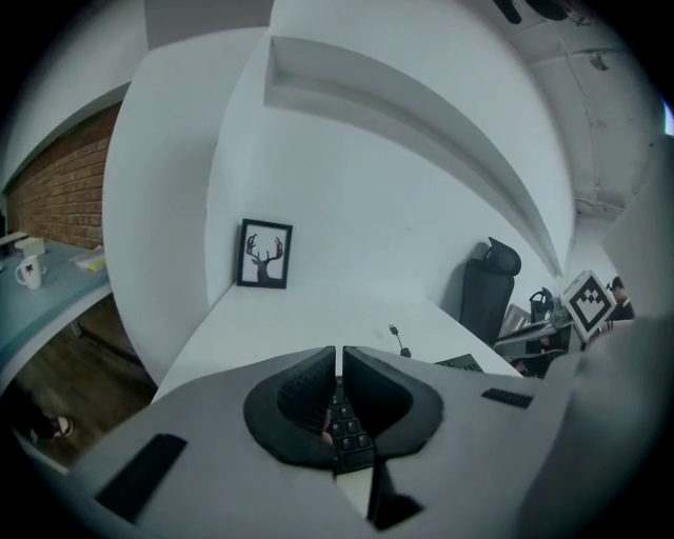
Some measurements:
The photo places the spot at pixel <390, 140> at a depth of 44.8 cm.
The z-distance from the camera to the spot at pixel <263, 318> is 33.2 cm.
The depth of the spot at pixel <354, 265> is 56.2 cm.
The spot at pixel <263, 318> and the spot at pixel <461, 204> are 87.6 cm apart.
Weighing the spot at pixel <461, 204> against the spot at pixel <335, 221> for camera distance, the nearer is the spot at pixel <335, 221>.
